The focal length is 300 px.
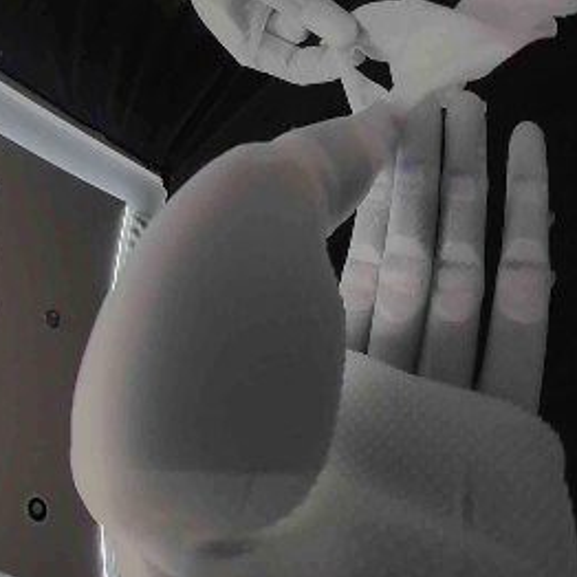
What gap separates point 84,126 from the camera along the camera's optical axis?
4.052 feet

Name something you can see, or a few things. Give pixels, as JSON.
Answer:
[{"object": "mask", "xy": [485, 14]}]

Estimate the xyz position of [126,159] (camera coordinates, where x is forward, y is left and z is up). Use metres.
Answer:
(1.400, 0.870, 0.512)

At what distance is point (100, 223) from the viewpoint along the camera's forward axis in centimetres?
127.0

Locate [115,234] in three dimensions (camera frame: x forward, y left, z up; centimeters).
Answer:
(131.8, 84.0, 17.9)

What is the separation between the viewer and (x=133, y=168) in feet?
4.659

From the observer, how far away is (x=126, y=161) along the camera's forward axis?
4.582 feet

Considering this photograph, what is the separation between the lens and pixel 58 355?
1.044m

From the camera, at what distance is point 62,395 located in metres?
1.031

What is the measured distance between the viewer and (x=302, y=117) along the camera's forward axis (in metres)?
0.819

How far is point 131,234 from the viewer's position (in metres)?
1.381
